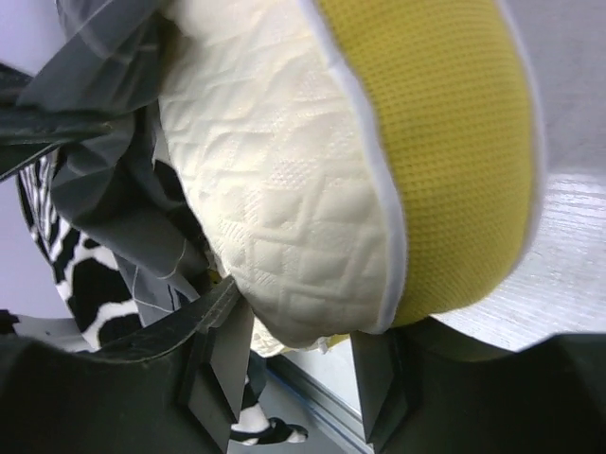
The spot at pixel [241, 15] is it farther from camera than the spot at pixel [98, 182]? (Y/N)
N.

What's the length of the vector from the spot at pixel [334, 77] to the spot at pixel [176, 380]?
6.7 centimetres

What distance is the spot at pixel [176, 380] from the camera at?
Looks like 6.2 centimetres.

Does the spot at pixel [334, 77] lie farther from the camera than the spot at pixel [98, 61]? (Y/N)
N.

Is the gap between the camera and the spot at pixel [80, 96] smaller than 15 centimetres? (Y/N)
Y.

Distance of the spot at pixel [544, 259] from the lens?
About 18.7 centimetres from the camera.

